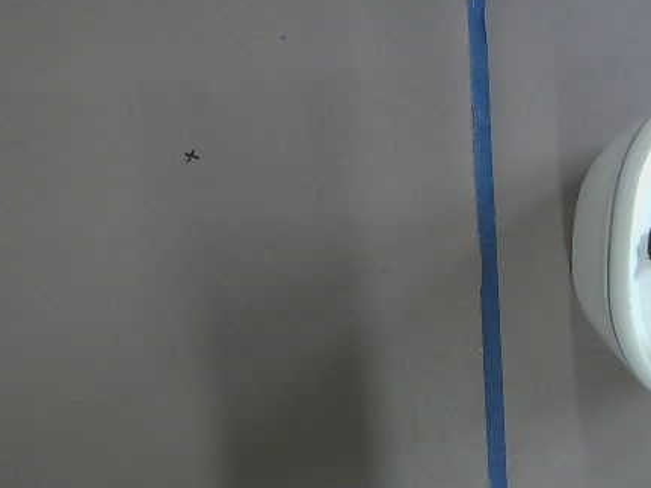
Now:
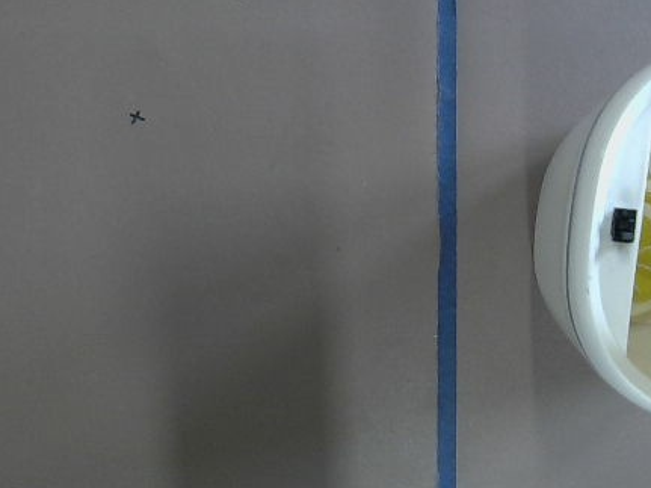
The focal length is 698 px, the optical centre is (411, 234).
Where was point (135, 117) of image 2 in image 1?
[189, 156]
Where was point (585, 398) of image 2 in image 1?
[627, 403]
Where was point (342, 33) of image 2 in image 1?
[380, 68]
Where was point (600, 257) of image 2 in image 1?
[639, 275]
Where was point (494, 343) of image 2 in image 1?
[538, 354]
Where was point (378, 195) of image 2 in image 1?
[420, 218]
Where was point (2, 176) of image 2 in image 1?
[70, 216]
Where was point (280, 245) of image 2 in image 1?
[330, 269]
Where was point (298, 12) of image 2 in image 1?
[338, 50]
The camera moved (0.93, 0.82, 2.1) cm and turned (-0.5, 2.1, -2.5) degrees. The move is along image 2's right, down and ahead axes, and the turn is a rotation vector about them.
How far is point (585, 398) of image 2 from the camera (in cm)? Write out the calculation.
Match in image 1: (627, 403)
Lens distortion: small
Without the rotation = (627, 403) rotated by (0.5, -2.1, 2.5) degrees = (592, 403)
Parallax in x = 592 − 585 = 7 px, too small to triangulate
Depth by eye ≈ 37.5 cm
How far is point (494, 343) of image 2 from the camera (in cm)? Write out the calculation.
Match in image 1: (538, 354)
Lens distortion: small
Without the rotation = (538, 354) rotated by (0.5, -2.1, 2.5) degrees = (506, 352)
Parallax in x = 506 − 494 = 12 px
Pixels from centre = 506 − 411 = 95 px
Depth = (focal length × move right − pixels from centre × move ahead) / parallax = (698 × 0.93 − 95 × 2.1) / 12 = (649.14 − 199.5) / 12 = 449.64 / 12 = 37.5 cm
